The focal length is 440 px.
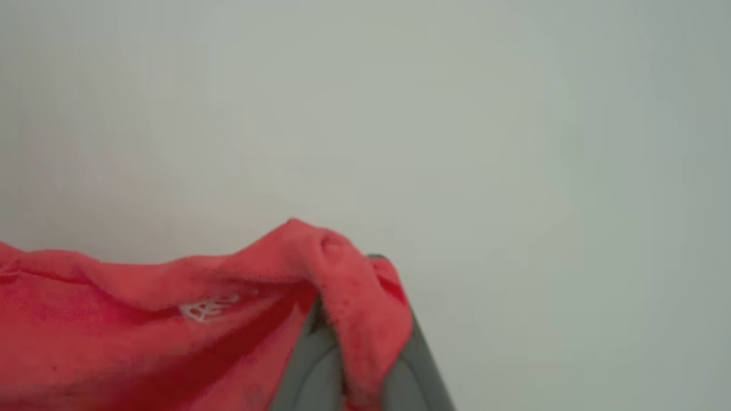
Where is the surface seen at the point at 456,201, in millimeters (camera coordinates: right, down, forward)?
(75, -3, 365)

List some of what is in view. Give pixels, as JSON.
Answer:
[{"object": "garment", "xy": [12, 327]}]

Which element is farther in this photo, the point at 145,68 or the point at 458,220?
the point at 458,220

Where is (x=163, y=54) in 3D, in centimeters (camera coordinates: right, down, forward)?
(-12.8, -9.6, 27.9)

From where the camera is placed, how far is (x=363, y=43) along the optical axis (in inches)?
13.38

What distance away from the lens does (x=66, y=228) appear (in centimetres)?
32.1

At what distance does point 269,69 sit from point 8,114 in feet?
0.64

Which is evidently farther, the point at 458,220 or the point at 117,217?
the point at 458,220

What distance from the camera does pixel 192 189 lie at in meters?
0.30

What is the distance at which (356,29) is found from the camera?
339 millimetres

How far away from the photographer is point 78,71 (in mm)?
289

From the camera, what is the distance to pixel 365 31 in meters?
0.34

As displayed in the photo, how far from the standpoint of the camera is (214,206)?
0.30 m

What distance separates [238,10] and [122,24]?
0.08 meters

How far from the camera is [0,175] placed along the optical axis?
317 millimetres

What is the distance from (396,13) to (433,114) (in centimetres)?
8.0

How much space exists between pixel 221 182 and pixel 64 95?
12.3cm
